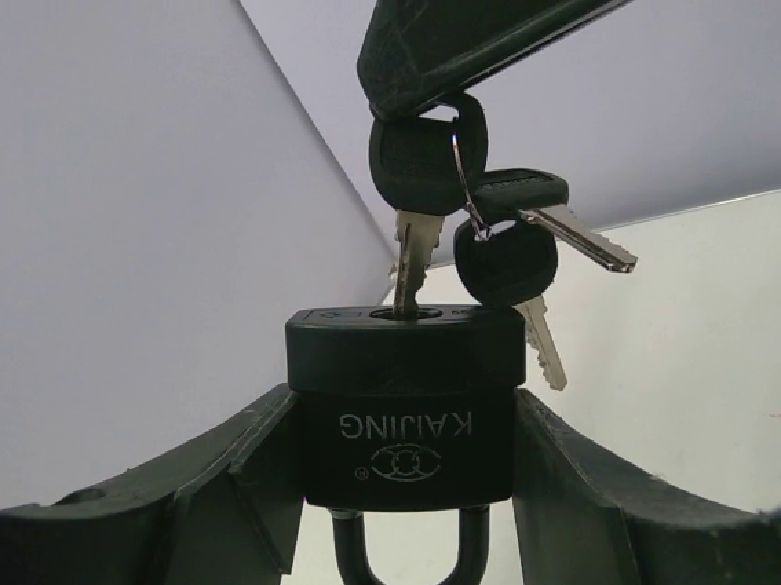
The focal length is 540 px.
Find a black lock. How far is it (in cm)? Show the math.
Position in the image: (407, 405)
Opposite edges: (404, 321), (407, 510)
Apparent size = √((407 − 404)² + (510 − 321)²) = 189 px
Real size ≈ 4.3 cm
Distance = focal length × real size / apparent size = 540 × 4.3 / 189 = 12.3 cm
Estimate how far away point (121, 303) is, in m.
0.530
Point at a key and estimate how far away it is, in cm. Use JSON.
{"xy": [418, 175], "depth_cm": 12.1}
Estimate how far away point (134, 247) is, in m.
0.547
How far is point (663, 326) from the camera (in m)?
0.474
